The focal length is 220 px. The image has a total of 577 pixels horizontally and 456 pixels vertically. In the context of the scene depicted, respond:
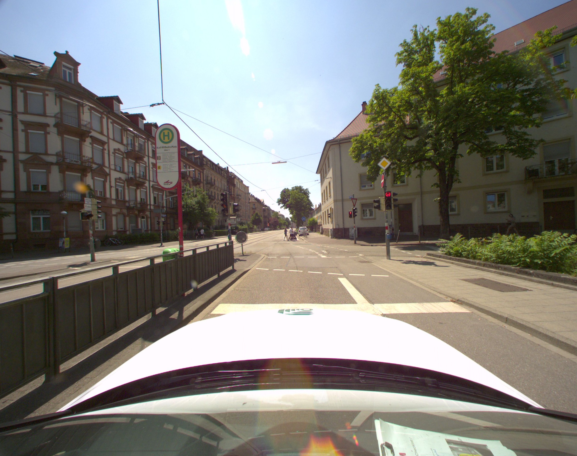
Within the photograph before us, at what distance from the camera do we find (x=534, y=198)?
15.5m

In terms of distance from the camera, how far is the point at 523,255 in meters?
5.91

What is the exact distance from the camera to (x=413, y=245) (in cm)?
1503

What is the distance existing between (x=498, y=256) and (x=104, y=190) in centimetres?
3364

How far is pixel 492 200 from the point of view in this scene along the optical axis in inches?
684

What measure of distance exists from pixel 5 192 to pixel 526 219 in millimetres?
43105

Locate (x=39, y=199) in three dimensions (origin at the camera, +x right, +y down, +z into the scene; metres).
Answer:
(-23.72, -2.50, 20.24)

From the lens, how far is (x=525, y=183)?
15792 millimetres

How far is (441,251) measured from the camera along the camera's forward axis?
901 cm

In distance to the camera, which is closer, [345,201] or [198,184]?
[345,201]

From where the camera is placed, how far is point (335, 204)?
2320cm

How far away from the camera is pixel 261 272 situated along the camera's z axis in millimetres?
7490

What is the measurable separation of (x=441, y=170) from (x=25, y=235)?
3597 cm

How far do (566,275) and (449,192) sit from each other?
16223 mm

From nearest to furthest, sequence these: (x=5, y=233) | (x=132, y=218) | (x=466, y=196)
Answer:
1. (x=466, y=196)
2. (x=5, y=233)
3. (x=132, y=218)

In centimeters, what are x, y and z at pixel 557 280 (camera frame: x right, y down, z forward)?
(583, 117, 475)

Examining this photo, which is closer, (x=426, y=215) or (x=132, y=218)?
(x=426, y=215)

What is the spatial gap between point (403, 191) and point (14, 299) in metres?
23.6

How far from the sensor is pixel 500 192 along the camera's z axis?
54.9 feet

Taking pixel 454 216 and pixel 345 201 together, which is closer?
pixel 454 216

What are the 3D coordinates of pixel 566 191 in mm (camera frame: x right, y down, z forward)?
(18616, -2385, 14663)

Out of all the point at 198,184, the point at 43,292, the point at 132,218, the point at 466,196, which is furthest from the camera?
the point at 198,184

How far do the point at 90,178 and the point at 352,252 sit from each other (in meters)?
28.1
